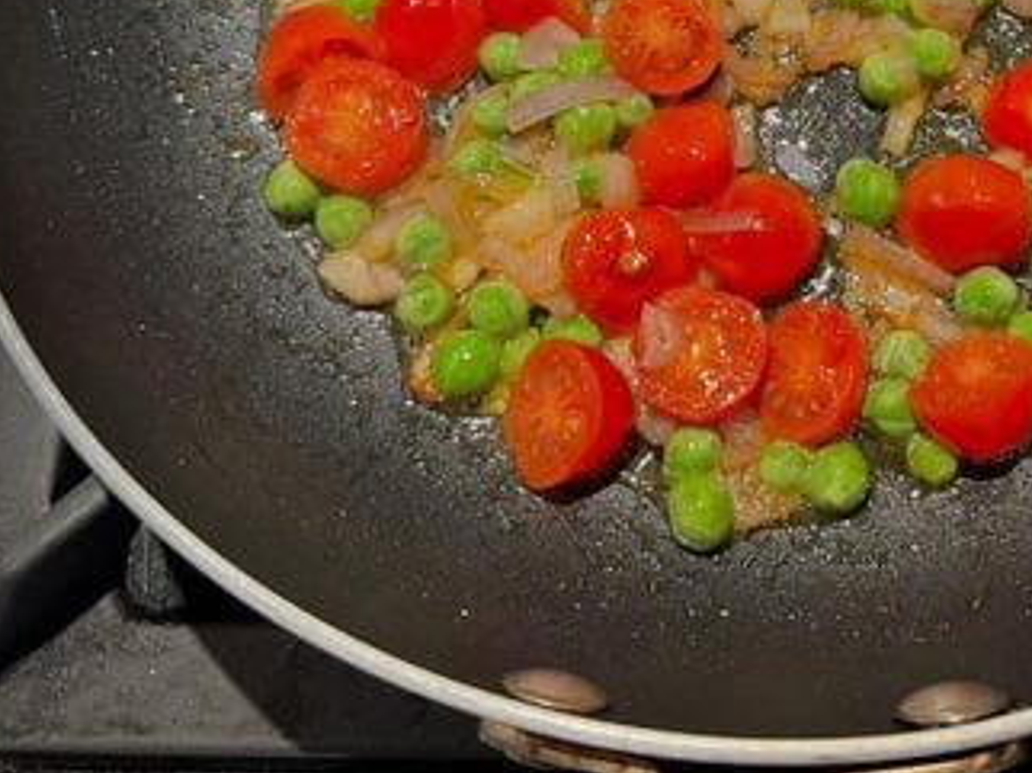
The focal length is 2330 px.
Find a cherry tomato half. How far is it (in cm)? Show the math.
Position in the image: (565, 415)
Edge pixels: (540, 489), (588, 348)
Apparent size = sqrt((588 - 540)^2 + (489 - 348)^2) = 149 px
True size ≈ 2.7 cm
Depth = focal length * true size / apparent size = 2330 * 2.7 / 149 = 42.2 cm
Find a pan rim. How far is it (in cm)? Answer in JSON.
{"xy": [735, 742], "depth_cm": 36.5}
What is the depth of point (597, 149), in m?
0.455
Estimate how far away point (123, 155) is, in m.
0.452
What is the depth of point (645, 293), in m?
0.440
